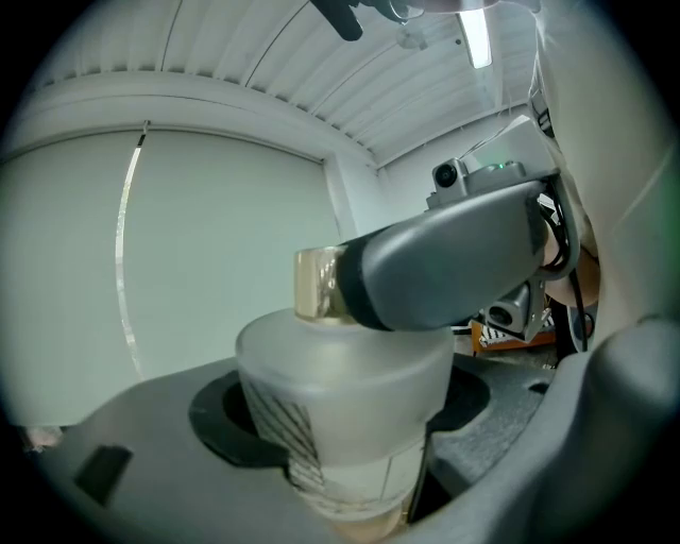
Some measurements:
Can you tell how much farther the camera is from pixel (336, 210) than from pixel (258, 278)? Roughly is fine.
0.7 metres
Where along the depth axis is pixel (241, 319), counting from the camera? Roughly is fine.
0.9 metres
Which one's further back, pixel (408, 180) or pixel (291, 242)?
pixel (408, 180)
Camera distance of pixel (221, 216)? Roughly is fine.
0.9 metres
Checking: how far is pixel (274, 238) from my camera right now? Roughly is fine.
1.2 metres
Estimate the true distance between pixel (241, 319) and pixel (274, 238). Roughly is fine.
0.7 metres
